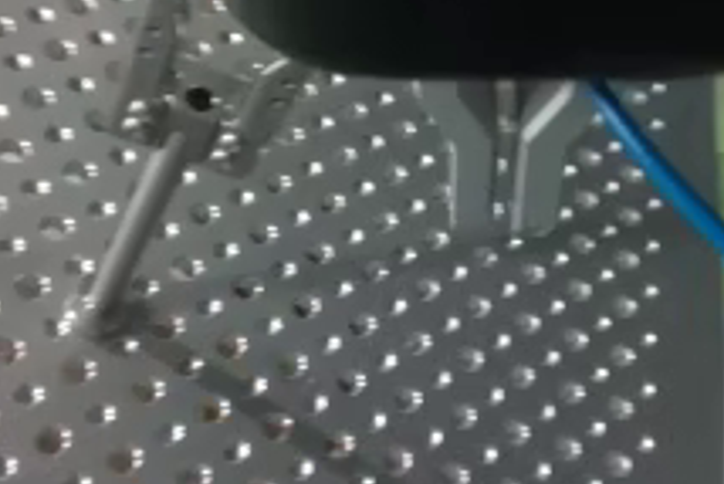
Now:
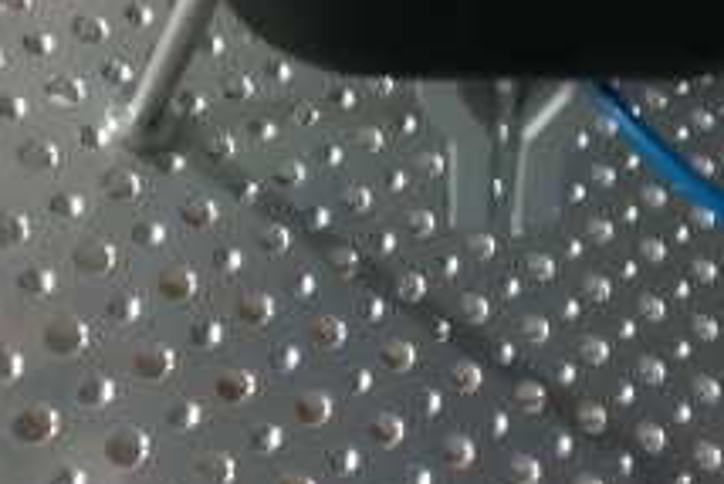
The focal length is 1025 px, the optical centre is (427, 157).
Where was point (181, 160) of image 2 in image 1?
[133, 343]
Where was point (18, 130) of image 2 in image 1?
out of view
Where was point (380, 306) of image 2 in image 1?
[310, 467]
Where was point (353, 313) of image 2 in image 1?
[285, 474]
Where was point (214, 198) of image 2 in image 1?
[163, 375]
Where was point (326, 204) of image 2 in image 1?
[264, 372]
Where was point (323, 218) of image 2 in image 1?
[261, 386]
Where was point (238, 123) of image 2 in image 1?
[187, 303]
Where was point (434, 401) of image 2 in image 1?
out of view
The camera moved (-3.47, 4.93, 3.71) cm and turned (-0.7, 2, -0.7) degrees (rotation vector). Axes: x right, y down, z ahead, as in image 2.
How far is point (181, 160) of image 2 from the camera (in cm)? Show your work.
Same point in image 1: (133, 343)
Lens distortion: small
Without the rotation = (133, 343) rotated by (0.7, -2, 0.7) degrees = (92, 328)
Disparity in y = 328 − 160 = 168 px
Pixels from centre = 328 − 157 = 171 px
Depth = (focal length × move down − pixels from centre × move ahead) ÷ disparity = (1025 × 4.93 − 171 × 3.71) ÷ 168 = (5053.25 − 634.41) ÷ 168 = 4418.84 ÷ 168 = 26.3 cm
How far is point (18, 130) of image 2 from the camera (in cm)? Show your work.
Same point in image 1: out of view, so can't triangulate
Estimated depth ≈ 24.9 cm
